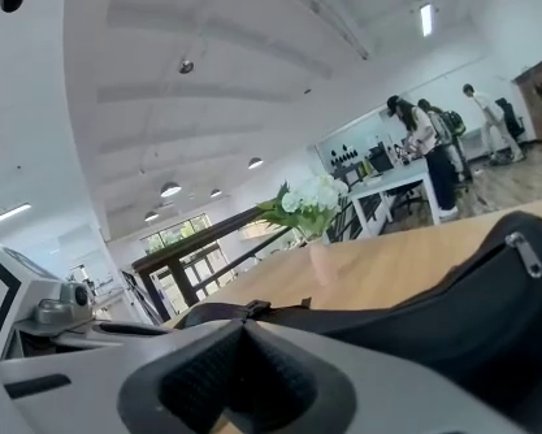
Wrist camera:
**Question:** What's the distance from my viewpoint to the point at (169, 78) (m)?
**Answer:** 2.7 m

**Question:** How much distance separates the camera from the point at (163, 124) (m)?
**Answer:** 3.8 m

**Question:** Straight-line distance, the point at (302, 194) to the point at (177, 127) (m)?
**Answer:** 4.9 m

**Question:** How far into the scene is the point at (157, 98), counting from the camera (m)?
**Answer:** 3.0 m

**Question:** Measure the straight-line distance from the point at (147, 166) to the point at (157, 98). I need it in m.
**Answer:** 2.3 m

